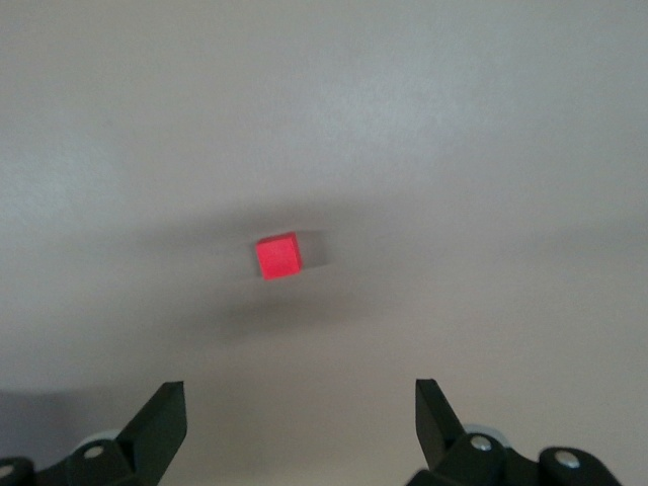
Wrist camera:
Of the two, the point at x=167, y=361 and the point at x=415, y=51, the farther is the point at x=167, y=361.
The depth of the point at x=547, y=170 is 374 mm.
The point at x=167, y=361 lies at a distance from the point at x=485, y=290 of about 346 mm.
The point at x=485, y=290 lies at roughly 400 mm from the camera.
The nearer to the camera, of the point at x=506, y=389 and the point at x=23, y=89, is the point at x=23, y=89.
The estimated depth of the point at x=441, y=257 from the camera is 394 mm.
